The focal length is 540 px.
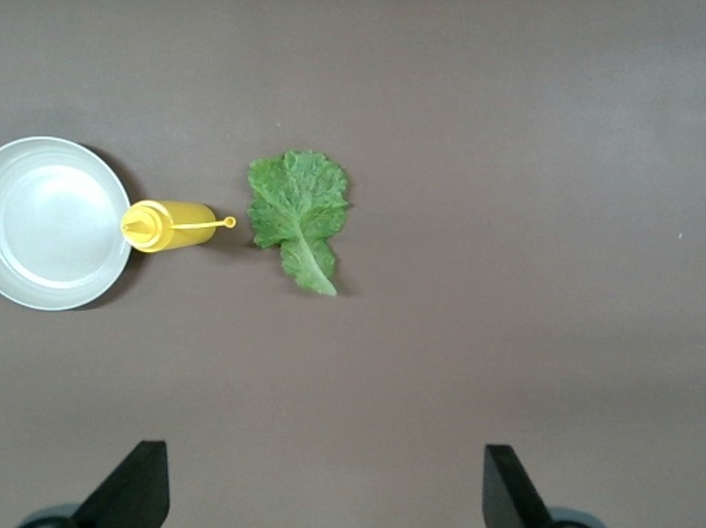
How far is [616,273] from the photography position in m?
0.621

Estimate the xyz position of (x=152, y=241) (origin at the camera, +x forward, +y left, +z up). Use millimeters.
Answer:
(483, 178, 20)

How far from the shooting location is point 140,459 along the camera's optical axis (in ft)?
0.453

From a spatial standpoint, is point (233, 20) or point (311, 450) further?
point (311, 450)

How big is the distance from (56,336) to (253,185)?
0.307 meters

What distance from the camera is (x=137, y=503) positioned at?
0.431 ft

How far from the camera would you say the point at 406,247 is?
629 millimetres

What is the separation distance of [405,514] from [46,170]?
0.593 meters

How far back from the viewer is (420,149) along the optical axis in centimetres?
61.7

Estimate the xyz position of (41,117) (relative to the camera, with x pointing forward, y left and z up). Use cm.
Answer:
(63.1, 36.2, 17.1)

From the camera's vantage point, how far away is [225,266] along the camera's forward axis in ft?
2.104

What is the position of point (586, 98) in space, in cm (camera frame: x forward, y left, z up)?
(60.1, -26.5, 18.8)

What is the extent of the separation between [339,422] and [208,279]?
0.766 ft

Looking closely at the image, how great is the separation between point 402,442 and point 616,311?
298 mm

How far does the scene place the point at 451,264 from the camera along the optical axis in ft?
2.062

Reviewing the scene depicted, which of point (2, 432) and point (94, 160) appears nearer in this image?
point (94, 160)

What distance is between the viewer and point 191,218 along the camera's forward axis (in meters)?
0.548

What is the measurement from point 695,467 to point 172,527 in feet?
2.129

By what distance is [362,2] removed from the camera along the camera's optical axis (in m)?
0.602

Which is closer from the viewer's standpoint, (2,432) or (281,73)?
(281,73)

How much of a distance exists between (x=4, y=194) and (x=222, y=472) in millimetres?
420
